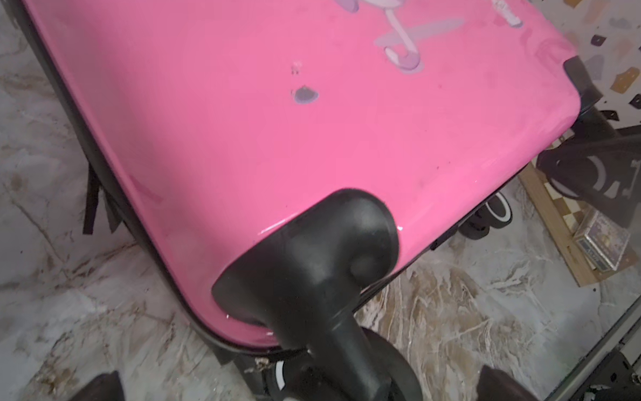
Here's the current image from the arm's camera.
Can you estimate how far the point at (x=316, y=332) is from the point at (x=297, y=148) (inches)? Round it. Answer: 3 inches
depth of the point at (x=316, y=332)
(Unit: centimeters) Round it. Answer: 15 centimeters
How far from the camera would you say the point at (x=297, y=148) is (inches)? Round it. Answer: 6 inches
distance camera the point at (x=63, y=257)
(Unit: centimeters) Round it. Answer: 31 centimeters
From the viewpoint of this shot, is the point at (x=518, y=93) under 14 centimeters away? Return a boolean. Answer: False
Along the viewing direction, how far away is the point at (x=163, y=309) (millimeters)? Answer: 322 millimeters
